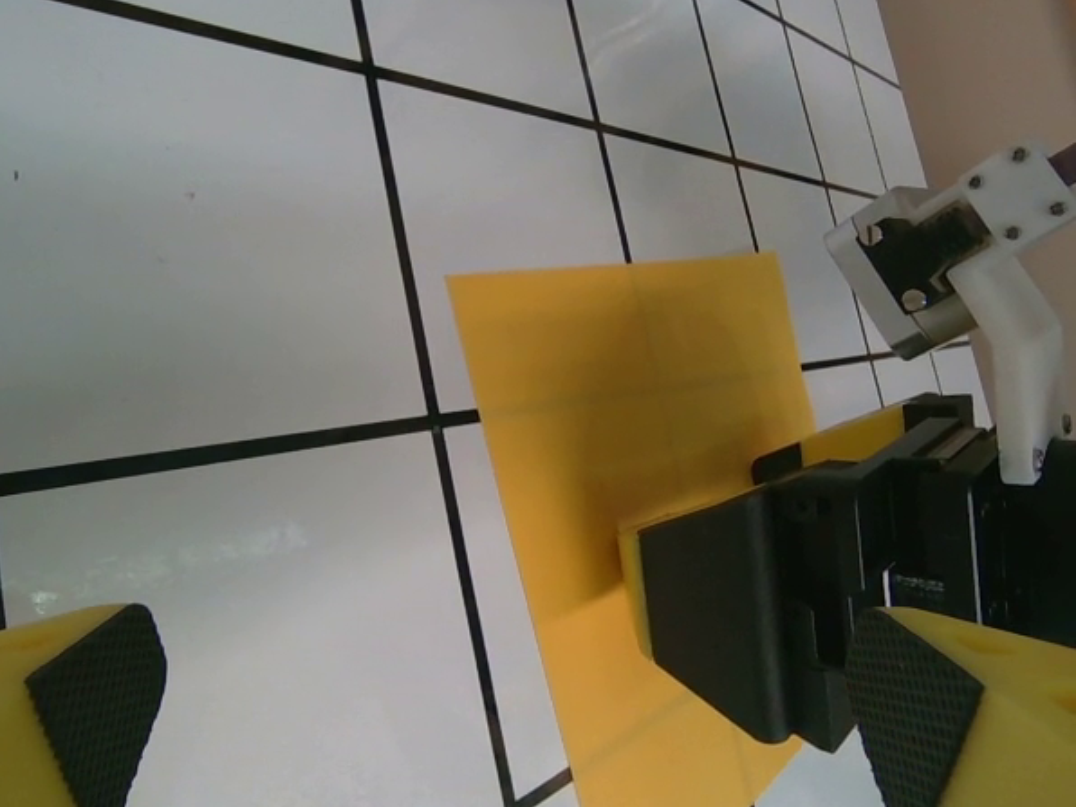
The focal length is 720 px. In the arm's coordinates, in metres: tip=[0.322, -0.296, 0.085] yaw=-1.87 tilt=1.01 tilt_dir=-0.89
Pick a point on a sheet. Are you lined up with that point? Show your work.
Sheet: at (643, 394)
Going straight down, the gripper lands at: (260, 630)
Offset right in the picture ≈ 0.129 m
Offset up in the picture ≈ 0.076 m
Picture right, in the arm's axes = (cos(yaw), sin(yaw)) = (cos(-1.87), sin(-1.87)) = (-0.295, -0.956)
Picture up, in the arm's axes = (-sin(yaw), cos(yaw)) = (0.956, -0.295)
Move = offset right × picture right + offset up × picture up = 0.129 × (-0.295, -0.956) + 0.076 × (0.956, -0.295) = (0.035, -0.146) m
New position = tip + move = (0.322, -0.296) + (0.035, -0.146) = (0.357, -0.442) m
Length of the move = √(0.035² + (-0.146)²) = 0.150 m
Lined up (within 0.02 m)? 0.150 ≥ 0.02, so no
